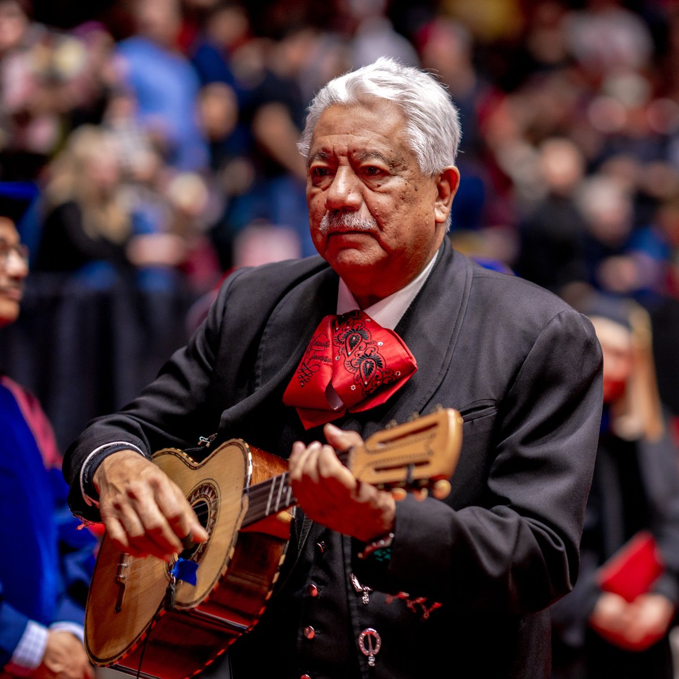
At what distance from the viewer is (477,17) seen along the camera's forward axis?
23.4 m

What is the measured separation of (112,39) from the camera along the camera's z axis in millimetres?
16766

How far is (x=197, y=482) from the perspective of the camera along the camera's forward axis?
16.4 feet

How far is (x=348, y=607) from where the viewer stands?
4.58 metres

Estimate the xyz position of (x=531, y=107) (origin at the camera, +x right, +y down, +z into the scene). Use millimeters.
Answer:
(2078, -2512, 20875)

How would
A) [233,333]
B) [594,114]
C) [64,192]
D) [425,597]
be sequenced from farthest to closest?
1. [594,114]
2. [64,192]
3. [233,333]
4. [425,597]

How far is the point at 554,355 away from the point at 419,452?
885 mm

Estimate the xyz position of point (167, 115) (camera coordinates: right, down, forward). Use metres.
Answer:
(-1.38, -1.81, 15.54)

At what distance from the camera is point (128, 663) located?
4.86 m

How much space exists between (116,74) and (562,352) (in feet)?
35.5

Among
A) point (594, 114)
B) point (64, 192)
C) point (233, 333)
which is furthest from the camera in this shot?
point (594, 114)

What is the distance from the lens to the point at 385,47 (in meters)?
19.7

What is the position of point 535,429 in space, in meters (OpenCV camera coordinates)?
(0.44, 0.20, 4.37)

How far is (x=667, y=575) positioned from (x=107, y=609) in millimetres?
3902

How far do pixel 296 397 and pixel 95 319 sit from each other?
648cm

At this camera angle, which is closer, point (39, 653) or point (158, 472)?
point (158, 472)

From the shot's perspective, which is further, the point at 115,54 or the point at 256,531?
the point at 115,54

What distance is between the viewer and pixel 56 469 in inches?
271

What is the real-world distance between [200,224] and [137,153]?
1512 mm

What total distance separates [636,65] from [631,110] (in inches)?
70.8

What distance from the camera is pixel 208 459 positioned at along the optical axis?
5.02 m

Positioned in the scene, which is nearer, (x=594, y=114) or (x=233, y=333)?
(x=233, y=333)

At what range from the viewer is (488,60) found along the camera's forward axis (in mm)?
22891
